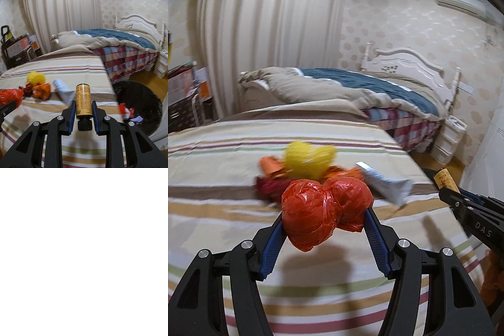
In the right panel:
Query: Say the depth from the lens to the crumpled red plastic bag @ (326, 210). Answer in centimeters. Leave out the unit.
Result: 9.7
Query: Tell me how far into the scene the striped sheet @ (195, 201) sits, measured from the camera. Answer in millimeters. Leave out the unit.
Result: 159
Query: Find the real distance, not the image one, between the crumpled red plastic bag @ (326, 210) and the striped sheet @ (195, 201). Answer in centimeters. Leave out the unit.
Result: 20.8
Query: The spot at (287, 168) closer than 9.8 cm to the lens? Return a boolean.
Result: False
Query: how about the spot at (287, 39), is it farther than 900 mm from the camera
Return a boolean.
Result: True
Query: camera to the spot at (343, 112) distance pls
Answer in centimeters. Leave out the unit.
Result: 44.3
